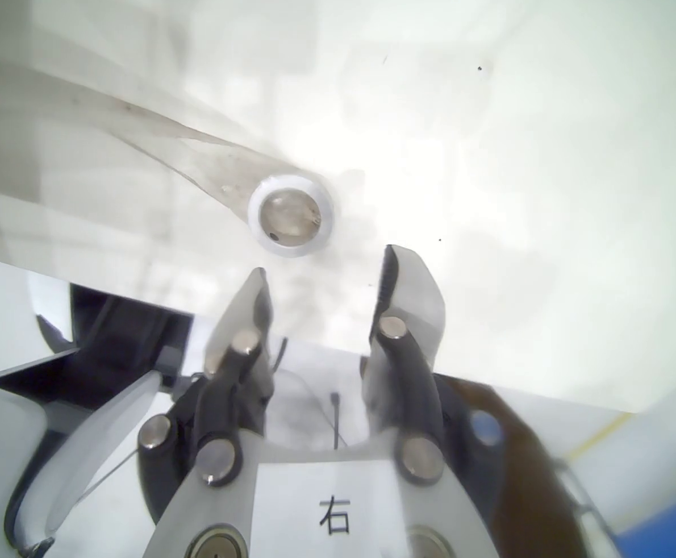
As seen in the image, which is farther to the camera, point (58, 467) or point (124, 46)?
point (58, 467)

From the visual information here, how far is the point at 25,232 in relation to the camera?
0.17m

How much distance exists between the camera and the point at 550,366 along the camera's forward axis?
260 millimetres

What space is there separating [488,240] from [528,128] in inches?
2.70

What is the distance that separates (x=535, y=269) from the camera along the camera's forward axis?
7.82 inches

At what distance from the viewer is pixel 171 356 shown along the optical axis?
30.39 inches

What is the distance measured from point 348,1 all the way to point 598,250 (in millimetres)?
224

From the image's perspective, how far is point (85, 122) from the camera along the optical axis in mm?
134

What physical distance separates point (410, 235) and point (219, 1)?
0.15 metres

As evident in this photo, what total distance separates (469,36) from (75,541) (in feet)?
10.98

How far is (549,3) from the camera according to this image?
116 mm

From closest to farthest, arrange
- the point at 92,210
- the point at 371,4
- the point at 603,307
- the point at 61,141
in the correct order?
the point at 371,4 → the point at 61,141 → the point at 92,210 → the point at 603,307

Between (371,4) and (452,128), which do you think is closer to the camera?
(371,4)

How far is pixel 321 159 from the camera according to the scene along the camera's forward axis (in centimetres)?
15.2

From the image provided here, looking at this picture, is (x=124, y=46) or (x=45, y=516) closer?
(x=124, y=46)

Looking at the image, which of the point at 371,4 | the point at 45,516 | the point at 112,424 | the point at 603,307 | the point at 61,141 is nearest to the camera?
the point at 371,4

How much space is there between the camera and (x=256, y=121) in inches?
5.51

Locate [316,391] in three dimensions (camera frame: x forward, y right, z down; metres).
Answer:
(1.212, -0.102, 0.504)

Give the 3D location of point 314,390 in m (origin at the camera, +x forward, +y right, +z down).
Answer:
(1.207, -0.109, 0.494)

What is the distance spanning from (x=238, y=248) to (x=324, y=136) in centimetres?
8.9

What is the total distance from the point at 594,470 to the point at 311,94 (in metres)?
2.69

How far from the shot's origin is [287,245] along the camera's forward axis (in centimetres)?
16.7

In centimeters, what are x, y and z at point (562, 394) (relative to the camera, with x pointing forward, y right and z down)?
(28.8, 23.9, 12.3)
